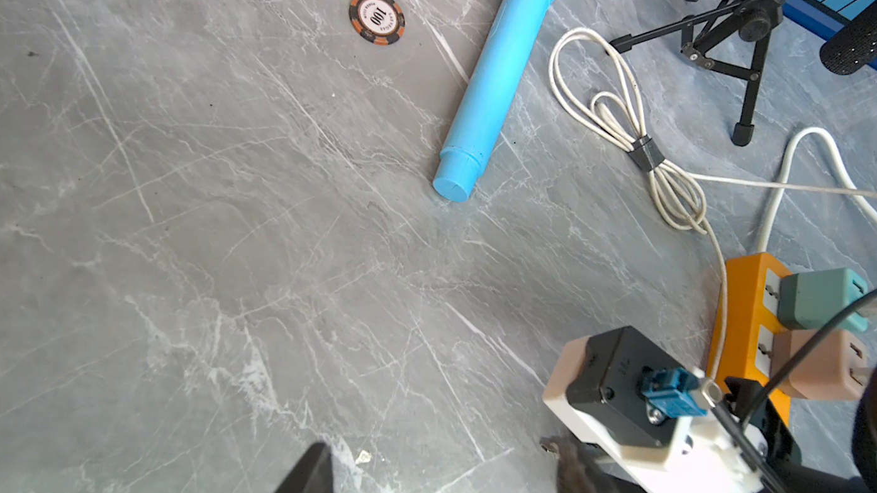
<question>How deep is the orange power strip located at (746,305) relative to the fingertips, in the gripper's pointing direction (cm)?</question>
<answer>around 20.9cm</answer>
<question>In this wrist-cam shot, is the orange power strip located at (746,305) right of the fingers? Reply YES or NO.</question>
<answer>YES</answer>
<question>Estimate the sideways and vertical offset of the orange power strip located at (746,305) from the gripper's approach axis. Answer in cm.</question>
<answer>right by 23.7cm and down by 11.8cm</answer>
